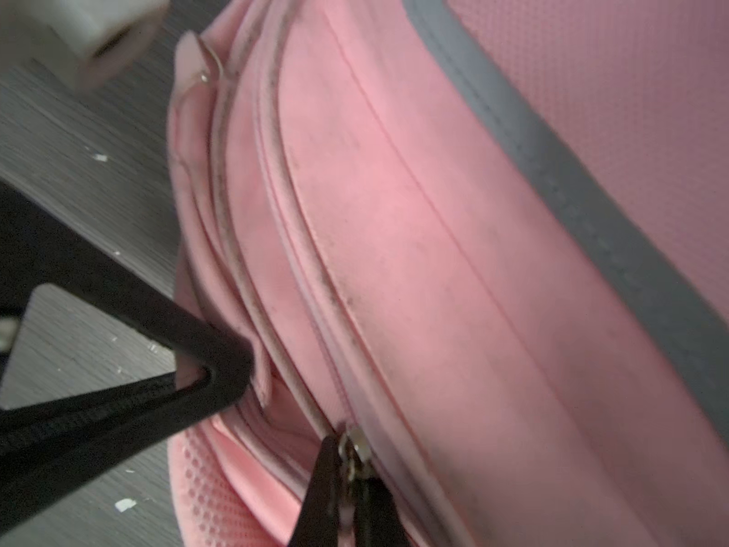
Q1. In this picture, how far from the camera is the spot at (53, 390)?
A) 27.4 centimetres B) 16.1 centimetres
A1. B

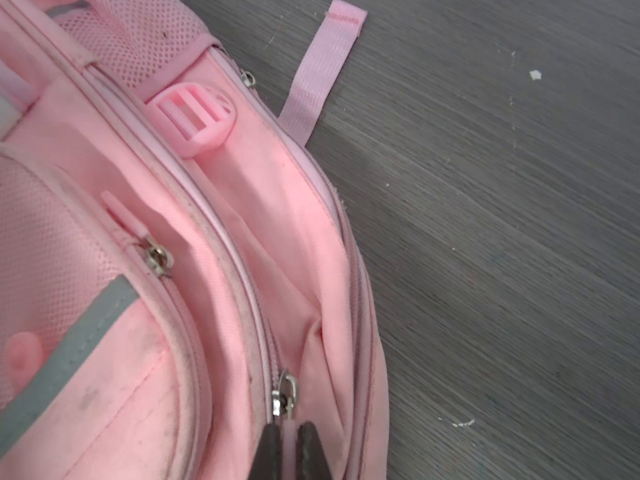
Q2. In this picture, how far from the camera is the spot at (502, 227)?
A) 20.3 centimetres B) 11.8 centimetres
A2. A

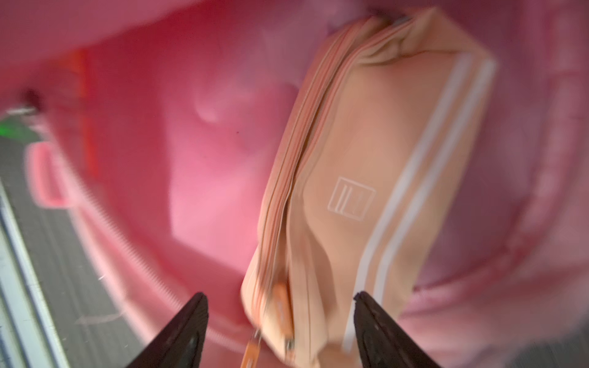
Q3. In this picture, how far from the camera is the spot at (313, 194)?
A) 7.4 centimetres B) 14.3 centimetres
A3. B

